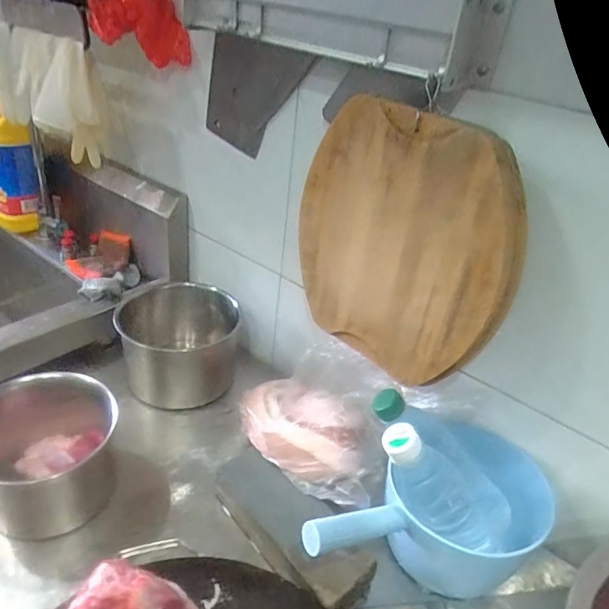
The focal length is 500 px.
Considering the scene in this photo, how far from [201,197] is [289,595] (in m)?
0.679

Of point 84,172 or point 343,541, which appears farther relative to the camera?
point 84,172

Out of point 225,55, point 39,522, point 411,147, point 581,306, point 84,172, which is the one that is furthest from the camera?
point 84,172

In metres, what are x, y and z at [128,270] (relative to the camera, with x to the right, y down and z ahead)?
(-0.312, -0.060, 0.890)

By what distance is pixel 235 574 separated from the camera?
495mm

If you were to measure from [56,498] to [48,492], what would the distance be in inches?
0.48

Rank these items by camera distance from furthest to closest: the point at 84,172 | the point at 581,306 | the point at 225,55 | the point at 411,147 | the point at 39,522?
the point at 84,172 → the point at 225,55 → the point at 39,522 → the point at 581,306 → the point at 411,147

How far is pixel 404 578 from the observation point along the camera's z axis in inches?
21.40

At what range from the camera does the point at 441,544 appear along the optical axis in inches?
19.43

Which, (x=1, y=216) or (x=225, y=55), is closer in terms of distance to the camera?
(x=225, y=55)

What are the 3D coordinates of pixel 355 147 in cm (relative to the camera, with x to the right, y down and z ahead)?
(5.0, -15.4, 49.2)

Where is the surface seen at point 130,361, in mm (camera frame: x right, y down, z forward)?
(-237, 78, 688)

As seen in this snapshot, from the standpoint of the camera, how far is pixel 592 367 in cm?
50.3

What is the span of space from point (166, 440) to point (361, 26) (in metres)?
0.547

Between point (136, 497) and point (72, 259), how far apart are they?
0.476 m

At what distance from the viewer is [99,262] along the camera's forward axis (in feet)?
2.951

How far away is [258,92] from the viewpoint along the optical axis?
23.31 inches

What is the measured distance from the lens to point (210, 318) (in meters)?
0.801

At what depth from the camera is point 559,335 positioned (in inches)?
20.15

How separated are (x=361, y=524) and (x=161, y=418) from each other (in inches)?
14.06

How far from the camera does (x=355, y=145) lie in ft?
1.612

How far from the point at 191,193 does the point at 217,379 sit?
0.384m
